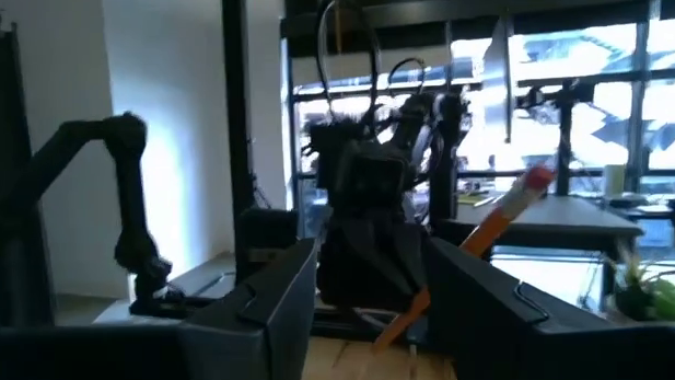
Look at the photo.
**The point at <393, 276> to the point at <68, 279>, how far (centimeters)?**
332.0

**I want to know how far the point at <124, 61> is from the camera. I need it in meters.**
2.599

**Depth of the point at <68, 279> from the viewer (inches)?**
106.7

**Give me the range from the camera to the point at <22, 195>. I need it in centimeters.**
61.7

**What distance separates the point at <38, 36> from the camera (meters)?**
2.503

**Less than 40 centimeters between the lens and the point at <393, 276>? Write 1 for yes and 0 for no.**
1

